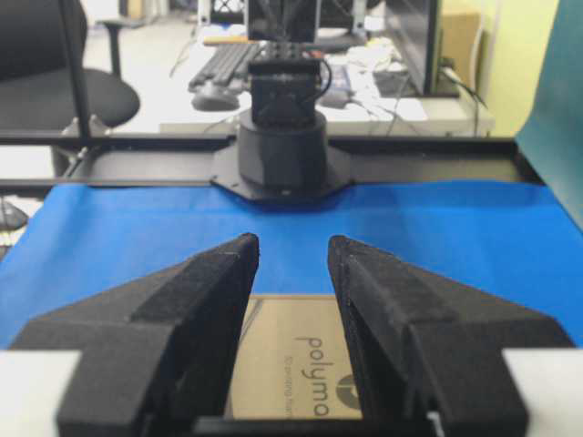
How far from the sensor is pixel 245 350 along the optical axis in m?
0.452

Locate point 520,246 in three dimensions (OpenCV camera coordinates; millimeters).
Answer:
(239, 20, 608)

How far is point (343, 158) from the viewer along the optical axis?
77.2 cm

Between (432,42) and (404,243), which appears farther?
(432,42)

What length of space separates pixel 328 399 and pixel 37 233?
376mm

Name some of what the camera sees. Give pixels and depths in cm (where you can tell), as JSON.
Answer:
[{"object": "office chair", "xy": [55, 74]}, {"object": "box", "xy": [291, 365], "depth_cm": 44.1}]

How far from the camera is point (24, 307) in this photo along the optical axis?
51.9cm

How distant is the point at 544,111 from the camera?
2.446 ft

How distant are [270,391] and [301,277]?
158 millimetres

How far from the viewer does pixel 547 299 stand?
1.742 feet

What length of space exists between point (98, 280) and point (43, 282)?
0.170 feet

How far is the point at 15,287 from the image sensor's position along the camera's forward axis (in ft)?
1.783

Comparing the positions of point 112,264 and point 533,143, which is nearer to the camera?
point 112,264

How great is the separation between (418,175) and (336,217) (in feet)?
0.549

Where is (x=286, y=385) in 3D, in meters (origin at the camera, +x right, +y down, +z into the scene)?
(-0.001, 0.113, 0.423)

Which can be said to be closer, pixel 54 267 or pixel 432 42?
pixel 54 267

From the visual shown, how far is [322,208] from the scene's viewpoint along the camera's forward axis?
2.220 feet

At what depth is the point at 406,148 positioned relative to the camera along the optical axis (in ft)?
2.736
